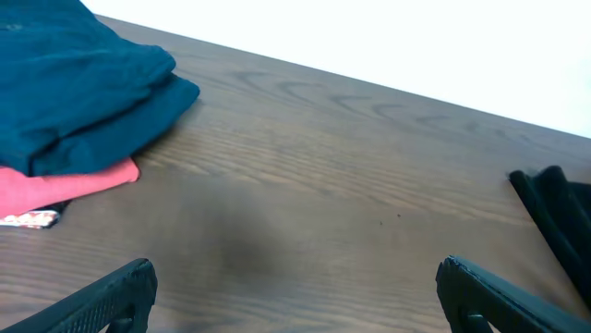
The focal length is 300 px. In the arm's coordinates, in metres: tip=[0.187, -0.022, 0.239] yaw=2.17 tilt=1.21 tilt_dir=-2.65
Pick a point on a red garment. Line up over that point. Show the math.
Red garment: at (27, 219)
Spot straight below the gripper: below the picture
Gap right in the picture ≈ -0.221 m
Gap up in the picture ≈ 0.125 m
Picture right, in the arm's axes = (cos(yaw), sin(yaw)) = (cos(2.17), sin(2.17)) = (-0.564, 0.826)
Picture up, in the arm's axes = (-sin(yaw), cos(yaw)) = (-0.826, -0.564)
Move = gap right × picture right + gap up × picture up = -0.221 × (-0.564, 0.826) + 0.125 × (-0.826, -0.564) = (0.021, -0.253) m
New position = tip + move = (0.187, -0.022) + (0.021, -0.253) = (0.208, -0.275) m
Length of the move = √(0.021² + (-0.253)²) = 0.254 m
Already lined up (within 0.02 m)? 0.254 ≥ 0.02, so no
